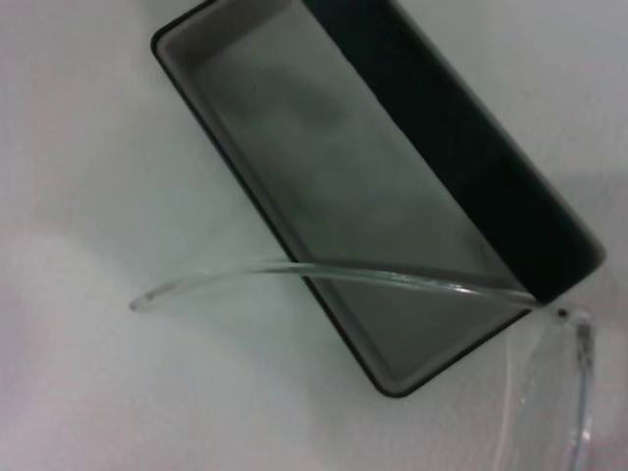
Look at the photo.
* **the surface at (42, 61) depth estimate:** 234 mm
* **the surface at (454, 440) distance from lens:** 190 mm
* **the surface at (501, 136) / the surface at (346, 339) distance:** 91 mm
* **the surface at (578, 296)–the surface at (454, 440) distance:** 62 mm
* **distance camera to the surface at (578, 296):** 198 mm
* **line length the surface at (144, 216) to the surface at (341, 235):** 72 mm
